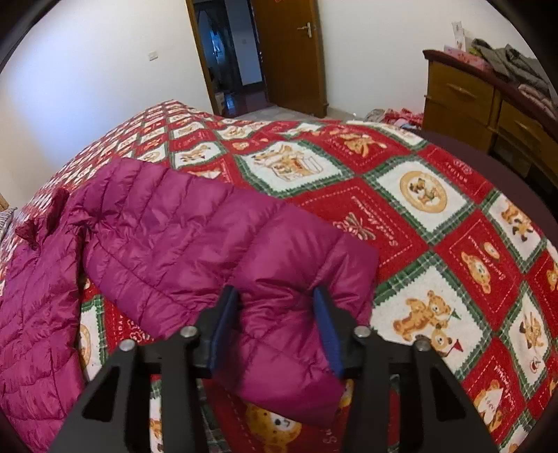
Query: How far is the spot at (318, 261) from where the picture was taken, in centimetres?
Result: 12.5 centimetres.
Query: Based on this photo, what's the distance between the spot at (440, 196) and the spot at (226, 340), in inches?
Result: 8.7 inches.
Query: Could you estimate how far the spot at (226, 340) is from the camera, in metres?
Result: 0.088 metres.
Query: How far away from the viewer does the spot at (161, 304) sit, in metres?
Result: 0.131 metres.
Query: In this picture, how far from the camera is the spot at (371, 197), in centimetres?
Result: 17.7 centimetres.
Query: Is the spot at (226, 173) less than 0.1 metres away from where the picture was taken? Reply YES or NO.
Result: NO.
